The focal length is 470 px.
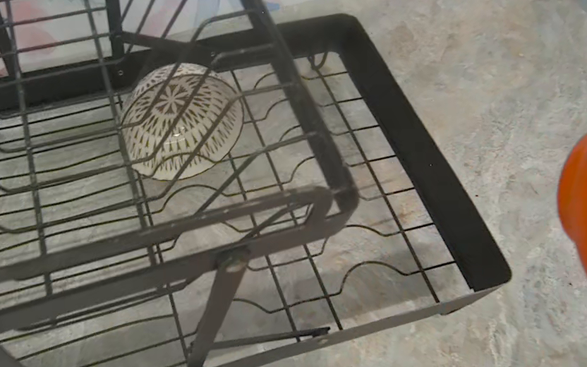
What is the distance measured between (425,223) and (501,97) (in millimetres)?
188

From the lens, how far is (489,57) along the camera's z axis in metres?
0.617

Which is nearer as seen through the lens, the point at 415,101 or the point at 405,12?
the point at 415,101

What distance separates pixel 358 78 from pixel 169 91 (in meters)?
0.213

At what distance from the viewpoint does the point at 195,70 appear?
1.336 ft

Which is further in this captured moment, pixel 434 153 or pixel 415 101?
pixel 415 101

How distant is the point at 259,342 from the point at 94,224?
173 mm

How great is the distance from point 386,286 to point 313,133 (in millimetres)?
279

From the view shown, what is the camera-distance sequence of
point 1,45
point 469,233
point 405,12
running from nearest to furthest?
point 1,45 < point 469,233 < point 405,12

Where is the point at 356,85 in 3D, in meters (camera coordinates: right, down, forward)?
(0.061, -0.100, 0.542)

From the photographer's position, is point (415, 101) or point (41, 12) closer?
point (41, 12)

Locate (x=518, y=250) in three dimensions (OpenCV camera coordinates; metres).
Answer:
(0.197, 0.057, 0.501)

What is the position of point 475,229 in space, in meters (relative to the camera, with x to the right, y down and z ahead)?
(0.139, 0.034, 0.431)

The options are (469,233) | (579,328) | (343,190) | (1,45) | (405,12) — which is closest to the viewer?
(343,190)

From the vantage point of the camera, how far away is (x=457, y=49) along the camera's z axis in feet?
2.008

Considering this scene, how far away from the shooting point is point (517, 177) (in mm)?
541

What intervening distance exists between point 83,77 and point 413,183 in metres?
0.334

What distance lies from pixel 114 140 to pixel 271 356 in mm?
242

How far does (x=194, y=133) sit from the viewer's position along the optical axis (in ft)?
1.461

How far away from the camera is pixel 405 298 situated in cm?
45.2

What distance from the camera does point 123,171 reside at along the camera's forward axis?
0.437 metres

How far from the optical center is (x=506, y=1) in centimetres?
67.3

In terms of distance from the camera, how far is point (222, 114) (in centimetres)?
44.1
